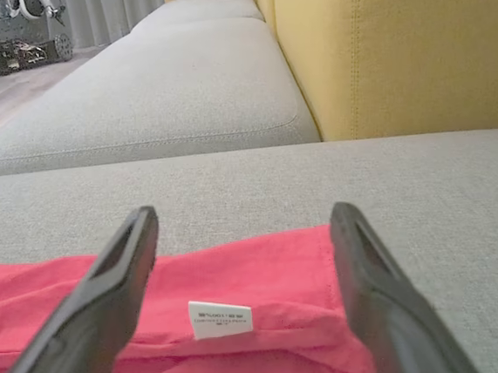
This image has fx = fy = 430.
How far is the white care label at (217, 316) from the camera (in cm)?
19.0
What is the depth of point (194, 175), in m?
0.408
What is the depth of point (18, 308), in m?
0.227
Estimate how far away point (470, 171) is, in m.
0.361
